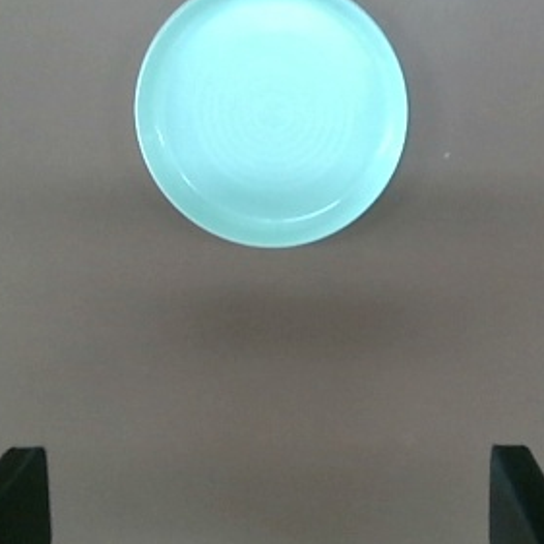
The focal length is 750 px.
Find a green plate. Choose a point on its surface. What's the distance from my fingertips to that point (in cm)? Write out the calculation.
Where the fingertips would meet: pixel (270, 464), depth ~ 16.4 cm
Green plate: pixel (272, 109), depth ~ 52.4 cm
Ahead = object depth - fingertip depth = 52.4 - 16.4 = 36.0 cm
Right of the fingertips ~ -2.2 cm
Down from the fingertips ~ -11.2 cm
Distance = sqrt(ahead**2 + right**2 + down**2) = sqrt(36.0**2 + (-2.2)**2 + (-11.2)**2) = 37.8 cm
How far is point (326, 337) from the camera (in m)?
0.55
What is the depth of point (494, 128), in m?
0.53
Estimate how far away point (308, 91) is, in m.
0.52
